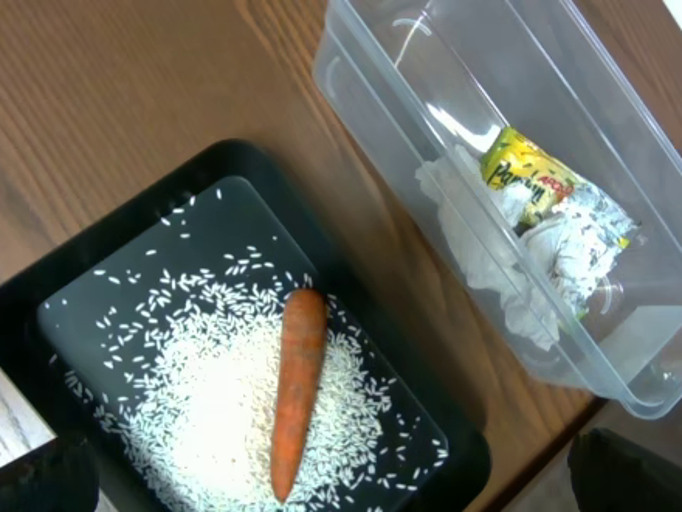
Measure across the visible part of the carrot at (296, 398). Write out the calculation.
Actual span ≈ 12.9 cm
Opposite edges: (287, 497), (308, 289)
Apparent span = √((308 − 287)² + (497 − 289)²) = 209 px
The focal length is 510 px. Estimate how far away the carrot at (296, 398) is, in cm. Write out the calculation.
Depth = focal length × actual span ÷ apparent span = 510 × 12.9 ÷ 209 = 31.5 cm
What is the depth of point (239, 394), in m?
0.321
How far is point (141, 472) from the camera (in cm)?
30.3
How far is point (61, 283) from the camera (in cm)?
29.8
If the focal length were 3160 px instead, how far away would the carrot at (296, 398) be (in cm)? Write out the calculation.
Depth = focal length × actual span ÷ apparent span = 3160 × 12.9 ÷ 209 = 195.0 cm
